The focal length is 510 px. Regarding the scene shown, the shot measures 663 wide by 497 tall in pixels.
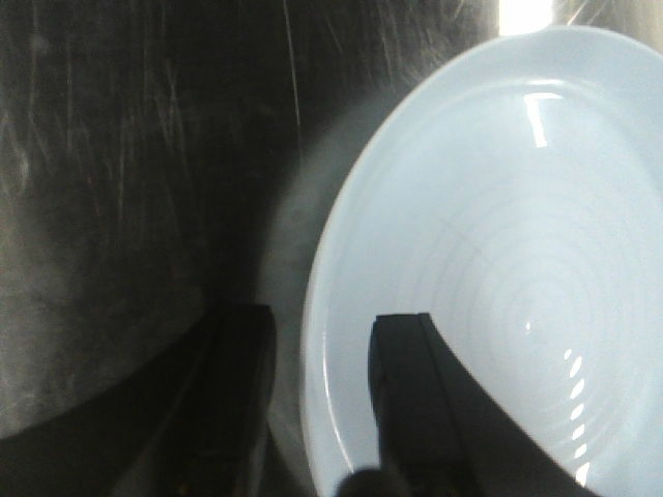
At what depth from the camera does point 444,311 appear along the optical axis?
0.157 m

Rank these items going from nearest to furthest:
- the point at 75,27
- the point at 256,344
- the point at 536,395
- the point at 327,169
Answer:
the point at 256,344, the point at 75,27, the point at 327,169, the point at 536,395

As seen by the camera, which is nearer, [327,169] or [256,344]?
[256,344]

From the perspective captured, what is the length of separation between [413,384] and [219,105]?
0.085m

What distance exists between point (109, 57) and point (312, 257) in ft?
0.236

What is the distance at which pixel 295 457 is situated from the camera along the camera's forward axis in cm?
14.1

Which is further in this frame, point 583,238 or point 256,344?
point 583,238

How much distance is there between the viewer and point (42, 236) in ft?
0.387

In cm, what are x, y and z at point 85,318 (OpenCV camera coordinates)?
(-5.4, 2.1, 12.1)

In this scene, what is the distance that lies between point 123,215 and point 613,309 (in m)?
0.163

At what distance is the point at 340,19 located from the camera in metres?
0.144

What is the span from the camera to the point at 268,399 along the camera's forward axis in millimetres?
103

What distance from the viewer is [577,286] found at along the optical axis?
0.176m

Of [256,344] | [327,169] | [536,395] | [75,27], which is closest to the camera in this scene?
[256,344]

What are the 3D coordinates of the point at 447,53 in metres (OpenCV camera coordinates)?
(0.040, -0.053, 0.155)

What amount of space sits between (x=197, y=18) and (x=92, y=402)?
0.098 m

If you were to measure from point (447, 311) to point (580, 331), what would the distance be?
5.2cm

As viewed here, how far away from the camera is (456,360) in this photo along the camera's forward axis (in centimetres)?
9.4

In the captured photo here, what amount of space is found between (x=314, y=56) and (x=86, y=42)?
5.8 cm

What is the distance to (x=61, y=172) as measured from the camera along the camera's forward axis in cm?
11.9

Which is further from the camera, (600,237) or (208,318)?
(600,237)

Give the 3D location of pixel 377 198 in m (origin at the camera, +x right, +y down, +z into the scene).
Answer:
(0.018, -0.009, 0.149)

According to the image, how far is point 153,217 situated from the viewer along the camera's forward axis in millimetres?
126
